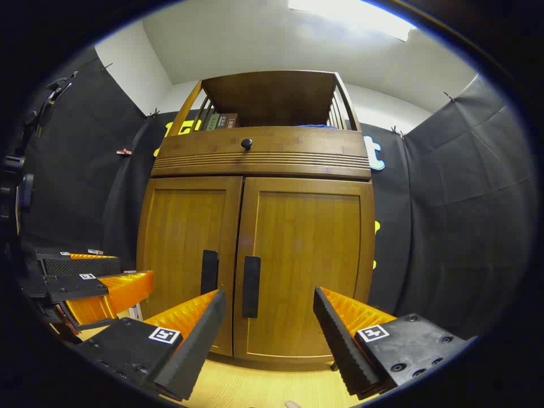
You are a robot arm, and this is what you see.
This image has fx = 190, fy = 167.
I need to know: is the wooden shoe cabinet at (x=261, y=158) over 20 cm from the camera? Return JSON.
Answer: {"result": true}
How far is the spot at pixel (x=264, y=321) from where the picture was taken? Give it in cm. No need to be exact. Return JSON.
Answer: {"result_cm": 30}
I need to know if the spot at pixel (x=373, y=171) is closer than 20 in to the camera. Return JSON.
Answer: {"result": false}
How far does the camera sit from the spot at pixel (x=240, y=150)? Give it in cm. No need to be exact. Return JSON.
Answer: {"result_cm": 41}
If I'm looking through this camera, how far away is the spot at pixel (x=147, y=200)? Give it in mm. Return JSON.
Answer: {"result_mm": 388}
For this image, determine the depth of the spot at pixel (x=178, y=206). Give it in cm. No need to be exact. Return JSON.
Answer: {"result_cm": 38}
